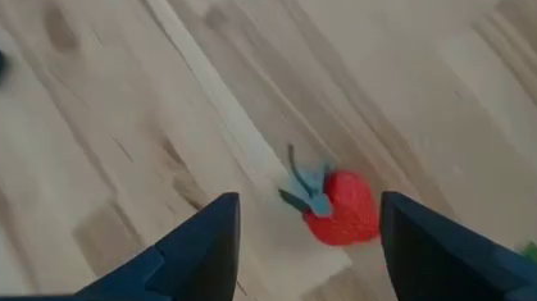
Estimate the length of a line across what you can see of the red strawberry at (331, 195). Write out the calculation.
Real span ≈ 3.1 cm
Edges: (315, 235), (342, 169)
Apparent span = √((342 - 315)² + (235 - 169)²) = 71 px
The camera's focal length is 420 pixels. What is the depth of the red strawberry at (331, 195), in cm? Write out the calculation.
Depth = focal length × real span / apparent span = 420 × 3.1 / 71 = 18.3 cm
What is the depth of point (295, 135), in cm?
20.3
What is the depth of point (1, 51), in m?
0.258
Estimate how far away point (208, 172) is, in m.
0.217
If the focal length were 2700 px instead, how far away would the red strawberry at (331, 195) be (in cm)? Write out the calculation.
Depth = focal length × real span / apparent span = 2700 × 3.1 / 71 = 117.9 cm
